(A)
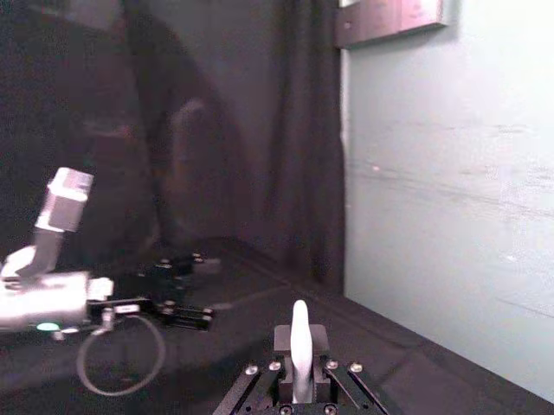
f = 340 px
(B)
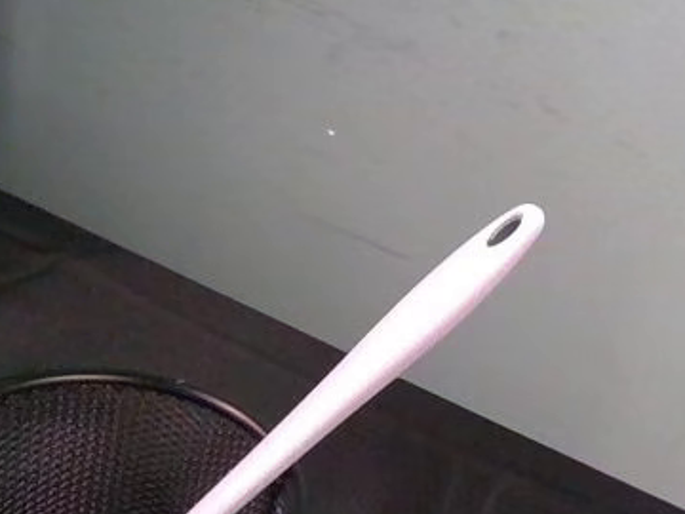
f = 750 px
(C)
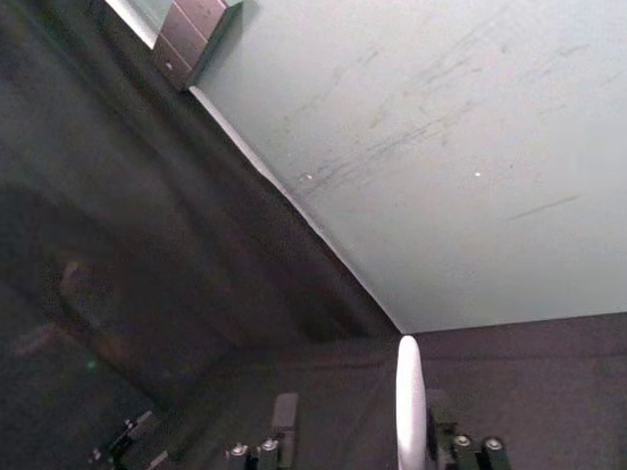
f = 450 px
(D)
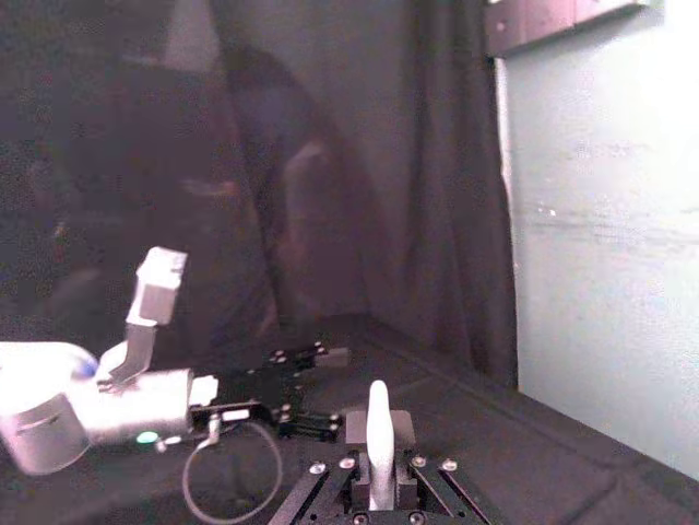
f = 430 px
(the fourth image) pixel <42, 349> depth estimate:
0.38 meters
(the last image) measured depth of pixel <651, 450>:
0.73 meters
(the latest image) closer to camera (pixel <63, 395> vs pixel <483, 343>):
pixel <63, 395>
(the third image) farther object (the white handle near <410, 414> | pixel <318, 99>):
pixel <318, 99>
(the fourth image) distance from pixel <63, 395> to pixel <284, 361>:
0.19 meters
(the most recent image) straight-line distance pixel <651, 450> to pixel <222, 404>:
0.75 meters
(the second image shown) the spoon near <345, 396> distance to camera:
0.18 meters
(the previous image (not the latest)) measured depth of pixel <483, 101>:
0.61 meters
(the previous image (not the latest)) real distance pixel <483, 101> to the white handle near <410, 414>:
0.56 meters
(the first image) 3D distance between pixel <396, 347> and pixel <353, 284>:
0.54 meters
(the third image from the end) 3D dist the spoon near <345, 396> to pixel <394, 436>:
0.22 meters
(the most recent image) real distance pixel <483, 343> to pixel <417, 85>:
0.55 meters
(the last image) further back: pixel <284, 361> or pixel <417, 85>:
pixel <417, 85>
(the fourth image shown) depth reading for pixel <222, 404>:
0.38 meters
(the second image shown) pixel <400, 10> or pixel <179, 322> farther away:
pixel <400, 10>
